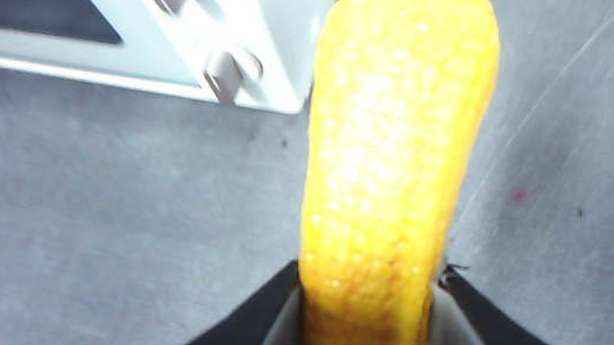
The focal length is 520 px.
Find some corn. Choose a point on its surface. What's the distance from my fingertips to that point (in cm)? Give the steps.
Where the fingertips would meet: at (367, 273), depth ≈ 13.4 cm
Corn: at (407, 62), depth ≈ 11.9 cm
Forward = object depth - fingertip depth = 11.9 - 13.4 = -1.5 cm
Right of the fingertips ≈ 0.9 cm
Down from the fingertips ≈ -5.1 cm
Straight-line distance = sqrt(forward^2 + right^2 + down^2) = sqrt((-1.5)^2 + 0.9^2 + (-5.1)^2) = 5.4 cm
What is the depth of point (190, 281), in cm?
32.7
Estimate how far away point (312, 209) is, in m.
0.134
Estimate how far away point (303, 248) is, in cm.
14.1
